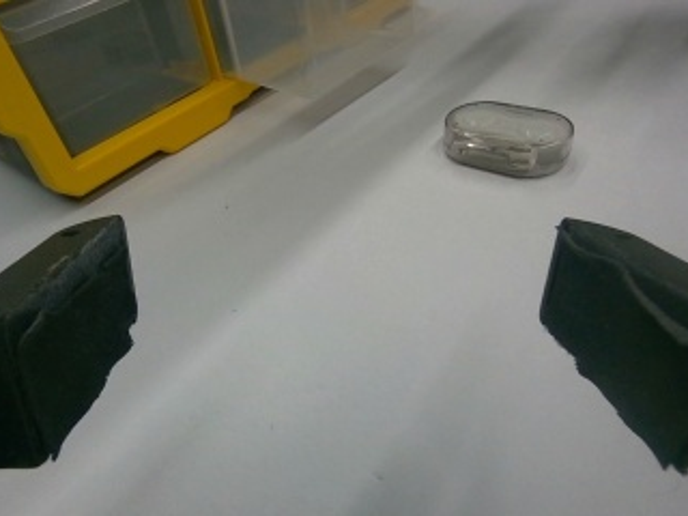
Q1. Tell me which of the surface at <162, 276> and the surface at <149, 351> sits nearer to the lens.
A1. surface at <149, 351>

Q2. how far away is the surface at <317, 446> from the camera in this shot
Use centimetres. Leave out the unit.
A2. 15.1

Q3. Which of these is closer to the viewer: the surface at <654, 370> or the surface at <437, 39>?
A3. surface at <654, 370>

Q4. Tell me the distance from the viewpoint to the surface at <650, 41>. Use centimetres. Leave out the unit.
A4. 35.0

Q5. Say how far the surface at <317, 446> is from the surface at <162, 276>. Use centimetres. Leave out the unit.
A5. 11.6

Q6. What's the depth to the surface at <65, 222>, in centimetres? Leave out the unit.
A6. 26.0

